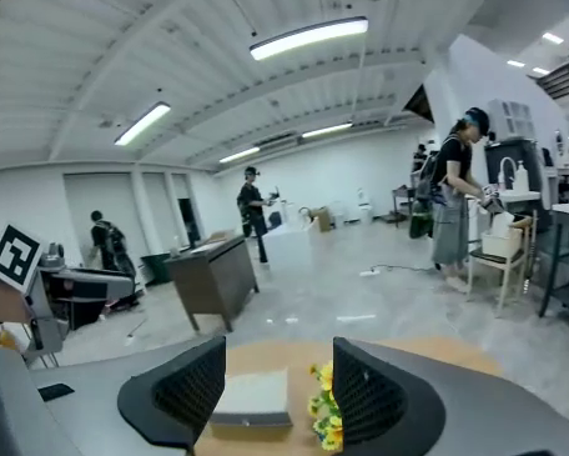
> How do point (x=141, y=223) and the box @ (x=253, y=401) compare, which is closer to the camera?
the box @ (x=253, y=401)
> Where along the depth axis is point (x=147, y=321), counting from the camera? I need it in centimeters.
188.8 cm
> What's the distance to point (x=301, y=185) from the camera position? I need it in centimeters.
563.6 cm
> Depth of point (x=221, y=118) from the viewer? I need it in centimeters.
338.6 cm
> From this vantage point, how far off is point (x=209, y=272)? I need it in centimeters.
140.9 cm
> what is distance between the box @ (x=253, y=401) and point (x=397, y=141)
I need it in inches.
244.7 in
